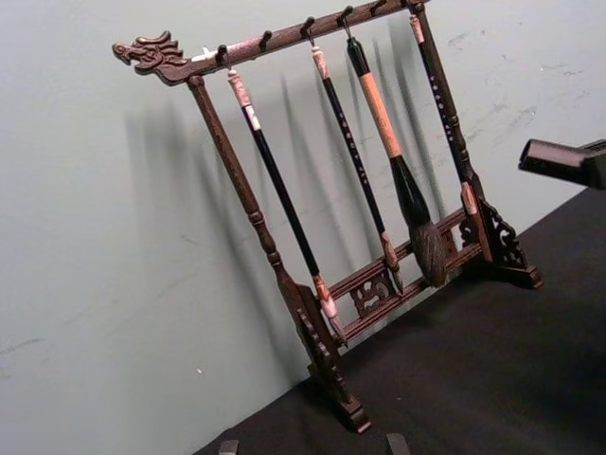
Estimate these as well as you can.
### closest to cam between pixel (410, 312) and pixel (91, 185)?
That would be pixel (91, 185).

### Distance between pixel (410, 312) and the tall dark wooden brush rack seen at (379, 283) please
Around 116 mm, point to point.

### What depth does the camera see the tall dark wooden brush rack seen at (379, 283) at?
Depth: 432 mm.

